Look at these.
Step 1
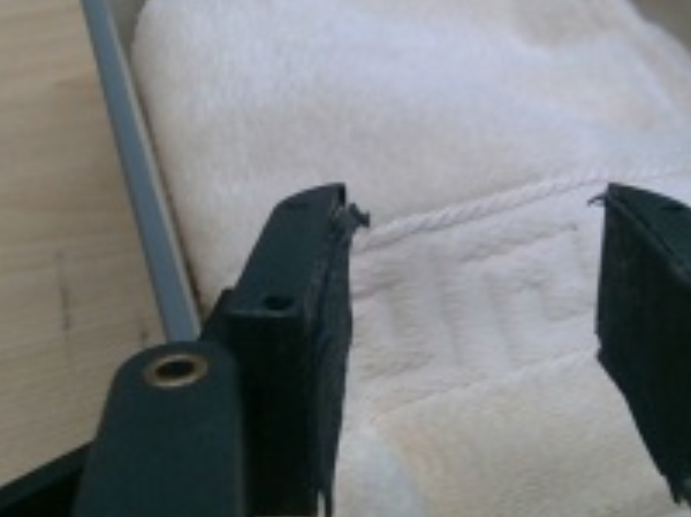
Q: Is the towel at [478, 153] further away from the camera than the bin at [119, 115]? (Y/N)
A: Y
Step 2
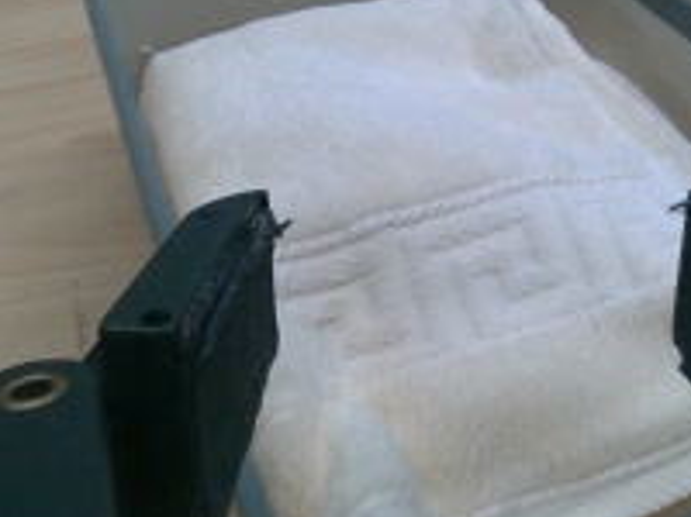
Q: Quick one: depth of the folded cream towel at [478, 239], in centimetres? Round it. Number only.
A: 21
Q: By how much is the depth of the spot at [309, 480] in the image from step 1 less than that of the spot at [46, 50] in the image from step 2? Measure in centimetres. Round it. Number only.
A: 29
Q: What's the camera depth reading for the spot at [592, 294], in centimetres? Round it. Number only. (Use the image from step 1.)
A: 18
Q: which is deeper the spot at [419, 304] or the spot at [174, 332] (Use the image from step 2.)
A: spot at [419, 304]
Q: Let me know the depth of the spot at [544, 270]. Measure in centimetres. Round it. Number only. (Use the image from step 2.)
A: 21
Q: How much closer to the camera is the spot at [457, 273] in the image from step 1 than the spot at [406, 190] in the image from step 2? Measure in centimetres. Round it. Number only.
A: 3
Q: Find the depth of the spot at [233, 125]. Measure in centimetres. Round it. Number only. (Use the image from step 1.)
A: 20
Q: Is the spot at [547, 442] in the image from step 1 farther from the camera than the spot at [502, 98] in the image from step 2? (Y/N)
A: N
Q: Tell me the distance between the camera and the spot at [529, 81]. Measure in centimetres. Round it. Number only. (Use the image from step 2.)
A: 27
